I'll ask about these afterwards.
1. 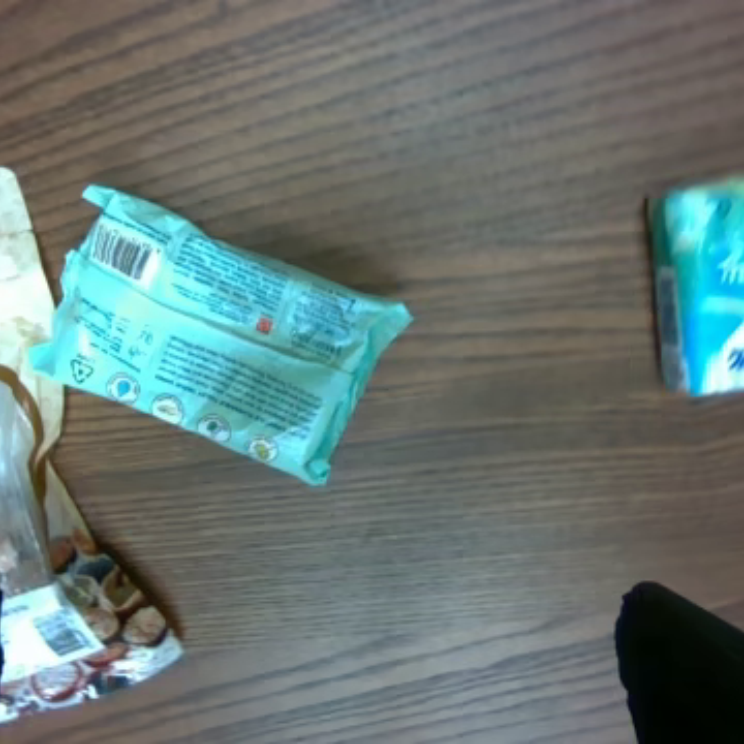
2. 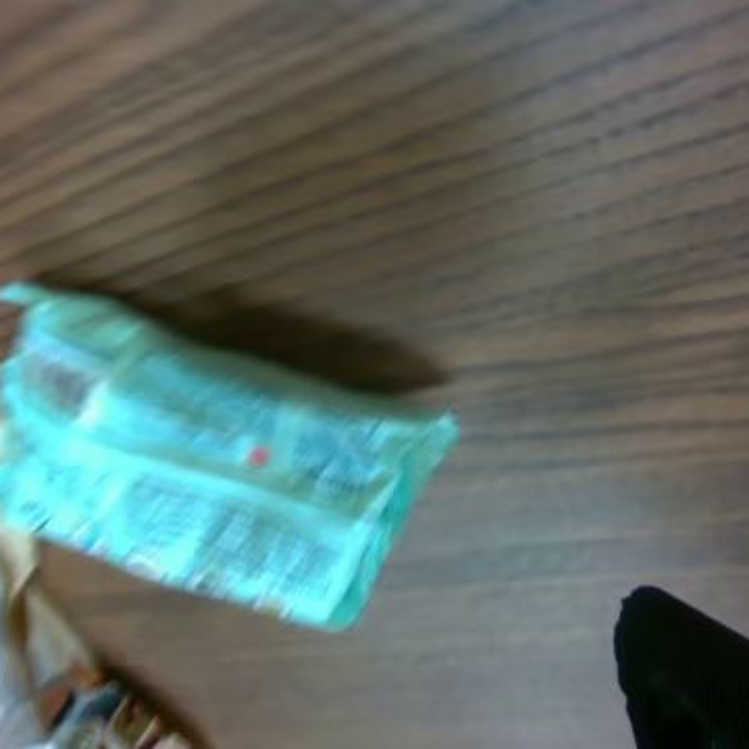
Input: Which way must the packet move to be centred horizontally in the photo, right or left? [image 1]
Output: right
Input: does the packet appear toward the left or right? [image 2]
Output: left
